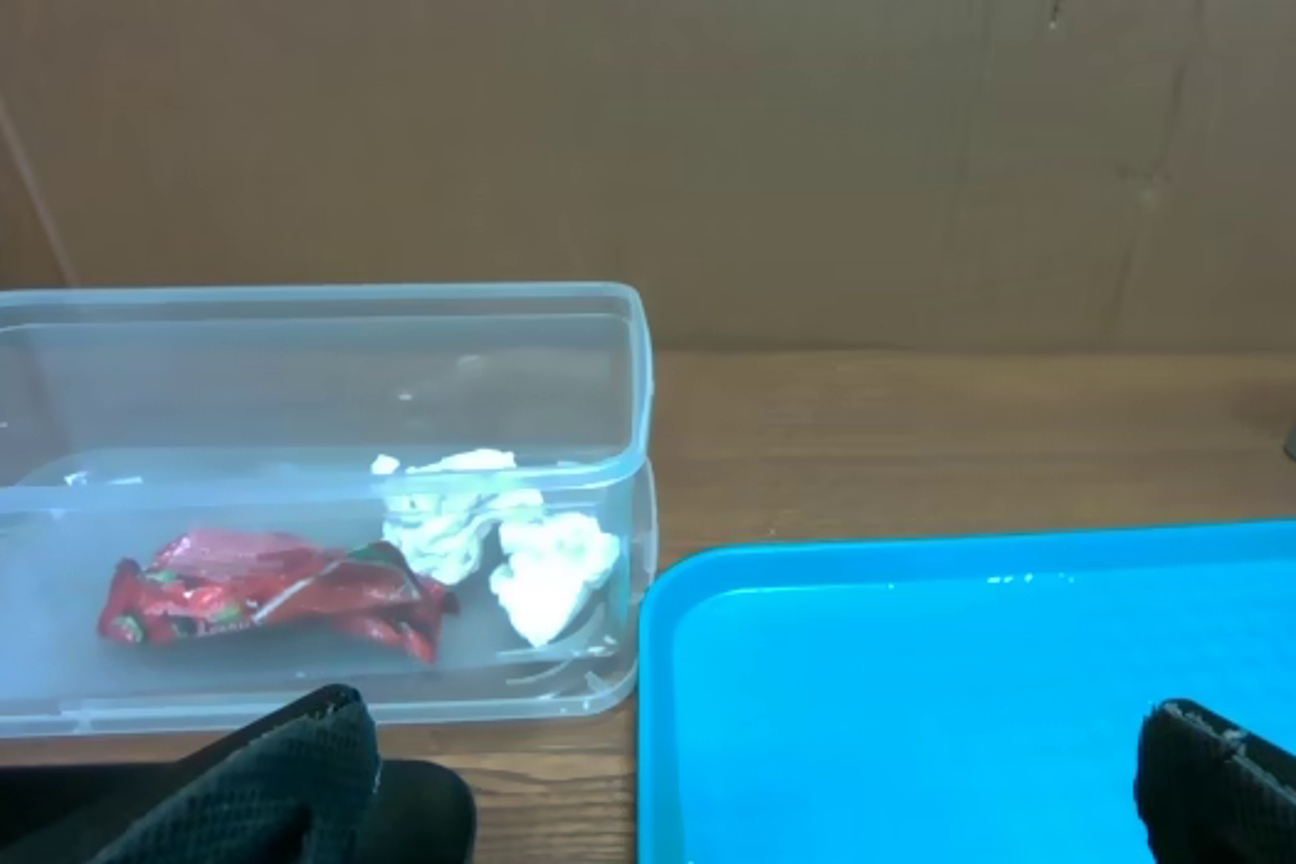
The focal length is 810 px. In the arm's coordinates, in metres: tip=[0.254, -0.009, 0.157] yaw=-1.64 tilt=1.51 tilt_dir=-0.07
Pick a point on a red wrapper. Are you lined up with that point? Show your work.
Red wrapper: pixel (233, 581)
Going straight down, the gripper lands: below the picture
Offset right in the picture ≈ -0.181 m
Offset up in the picture ≈ 0.156 m
Picture right, in the arm's axes = (cos(yaw), sin(yaw)) = (cos(-1.64), sin(-1.64)) = (-0.069, -0.998)
Picture up, in the arm's axes = (-sin(yaw), cos(yaw)) = (0.998, -0.069)
Move = offset right × picture right + offset up × picture up = -0.181 × (-0.069, -0.998) + 0.156 × (0.998, -0.069) = (0.168, 0.170) m
New position = tip + move = (0.254, -0.009) + (0.168, 0.170) = (0.422, 0.161) m
Distance to move = √(0.168² + 0.170²) = 0.239 m
Lined up (within 0.02 m)? 0.239 ≥ 0.02, so no
